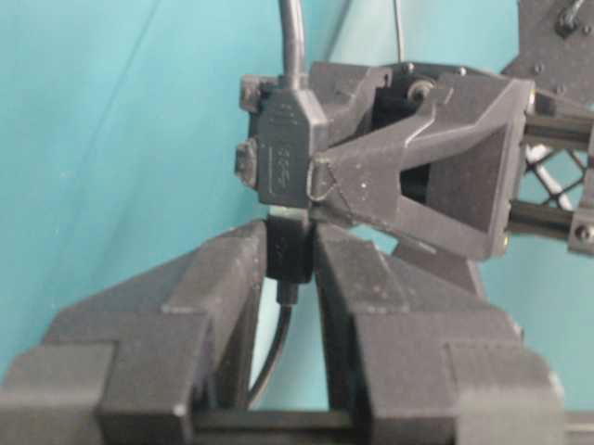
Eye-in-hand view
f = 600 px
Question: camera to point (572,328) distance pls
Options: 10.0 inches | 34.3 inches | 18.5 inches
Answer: 18.5 inches

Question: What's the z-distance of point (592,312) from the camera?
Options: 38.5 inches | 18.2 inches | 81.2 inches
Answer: 18.2 inches

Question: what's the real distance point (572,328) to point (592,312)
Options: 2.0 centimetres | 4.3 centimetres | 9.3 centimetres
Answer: 2.0 centimetres

